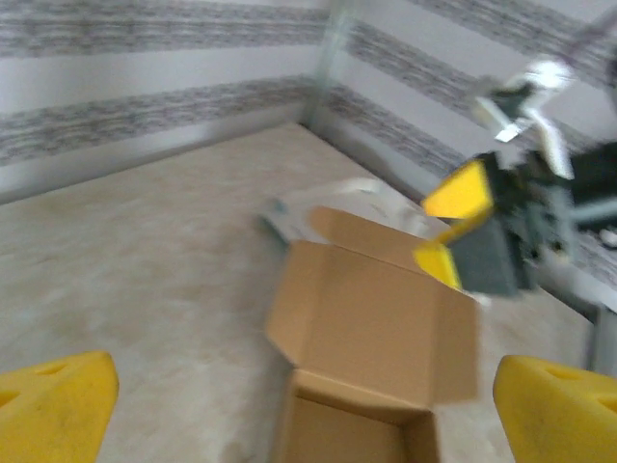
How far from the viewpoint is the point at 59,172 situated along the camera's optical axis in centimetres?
54.1

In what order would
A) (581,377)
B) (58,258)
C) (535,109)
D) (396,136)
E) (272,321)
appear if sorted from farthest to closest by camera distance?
(396,136) > (58,258) > (272,321) > (535,109) > (581,377)

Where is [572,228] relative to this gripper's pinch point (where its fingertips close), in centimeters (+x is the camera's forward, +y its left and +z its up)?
(13.8, -16.6, 3.8)

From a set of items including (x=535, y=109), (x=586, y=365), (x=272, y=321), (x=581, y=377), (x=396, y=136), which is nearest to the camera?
(x=581, y=377)

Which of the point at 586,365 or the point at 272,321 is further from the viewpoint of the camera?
the point at 586,365

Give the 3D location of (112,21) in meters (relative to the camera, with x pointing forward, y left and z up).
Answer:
(0.478, 0.242, 0.271)

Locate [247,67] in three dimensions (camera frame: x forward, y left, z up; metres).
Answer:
(0.703, 0.102, 0.312)

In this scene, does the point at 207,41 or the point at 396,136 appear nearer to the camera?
the point at 207,41

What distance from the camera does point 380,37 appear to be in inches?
30.34

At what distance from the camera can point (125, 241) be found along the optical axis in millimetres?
494

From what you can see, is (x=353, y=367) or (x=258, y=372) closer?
(x=353, y=367)

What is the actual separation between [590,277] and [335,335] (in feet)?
1.881

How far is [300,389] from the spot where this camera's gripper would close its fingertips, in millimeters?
331

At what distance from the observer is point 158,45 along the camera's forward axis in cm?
54.6

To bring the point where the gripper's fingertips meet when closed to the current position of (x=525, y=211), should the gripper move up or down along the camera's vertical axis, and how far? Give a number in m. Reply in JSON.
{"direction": "up", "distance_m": 0.048}

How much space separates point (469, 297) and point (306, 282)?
0.197 meters

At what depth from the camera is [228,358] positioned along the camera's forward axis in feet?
1.369

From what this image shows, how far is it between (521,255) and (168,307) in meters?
0.366

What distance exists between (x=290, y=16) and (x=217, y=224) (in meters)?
0.430

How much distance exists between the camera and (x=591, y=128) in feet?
1.993

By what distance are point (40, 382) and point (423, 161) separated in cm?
82.1

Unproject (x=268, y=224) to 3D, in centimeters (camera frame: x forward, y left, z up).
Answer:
(60.1, 5.3, 1.6)

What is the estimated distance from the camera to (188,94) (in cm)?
63.8

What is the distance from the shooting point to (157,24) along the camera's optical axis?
0.526 m

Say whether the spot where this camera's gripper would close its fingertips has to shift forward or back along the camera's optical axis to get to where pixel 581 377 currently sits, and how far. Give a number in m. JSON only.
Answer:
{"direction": "back", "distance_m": 0.017}

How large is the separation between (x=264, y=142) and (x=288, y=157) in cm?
6.5

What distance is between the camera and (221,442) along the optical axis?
0.353m
